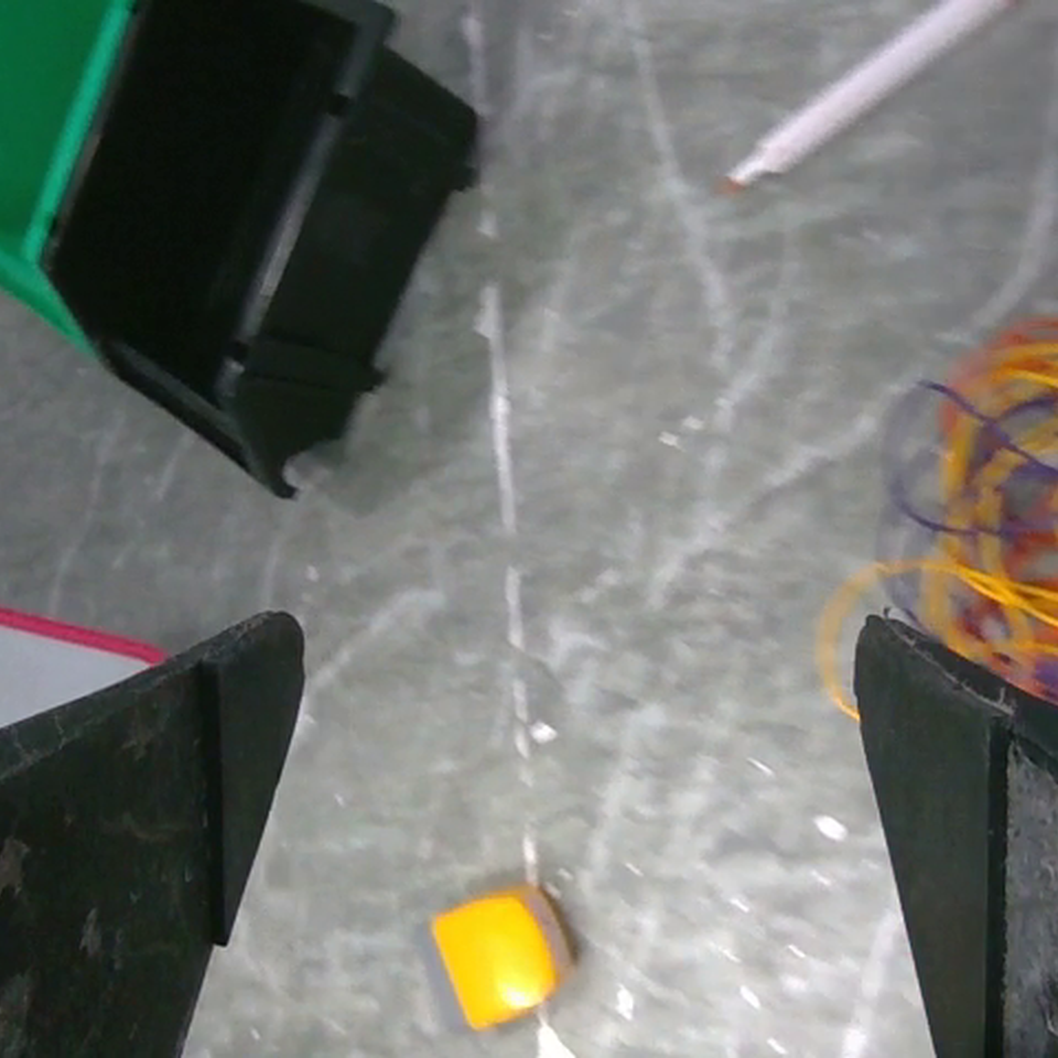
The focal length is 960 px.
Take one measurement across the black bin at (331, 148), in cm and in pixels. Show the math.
Actual span ≈ 13.0 cm
Edges: (90, 140), (406, 285)
Apparent span = √((406 − 90)² + (285 − 140)²) = 348 px
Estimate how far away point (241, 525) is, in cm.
43.5
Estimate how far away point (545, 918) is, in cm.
35.4
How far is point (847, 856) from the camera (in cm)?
32.0
